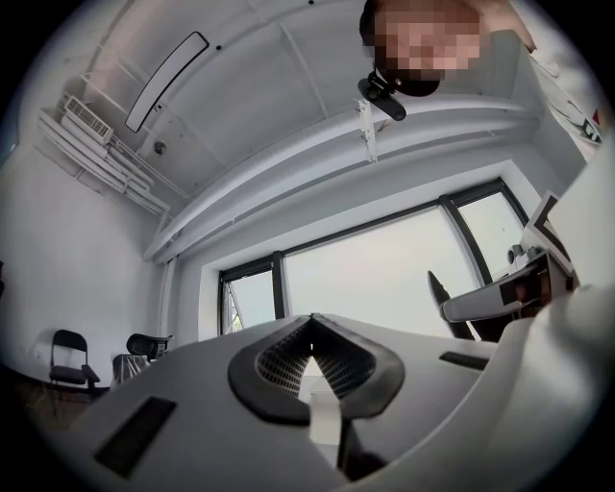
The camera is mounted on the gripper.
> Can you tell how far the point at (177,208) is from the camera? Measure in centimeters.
190 cm
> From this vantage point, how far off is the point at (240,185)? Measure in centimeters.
103 cm
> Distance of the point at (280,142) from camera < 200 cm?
yes
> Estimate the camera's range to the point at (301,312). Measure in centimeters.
123 cm
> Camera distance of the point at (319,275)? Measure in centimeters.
130 cm
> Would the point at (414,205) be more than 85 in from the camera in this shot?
no
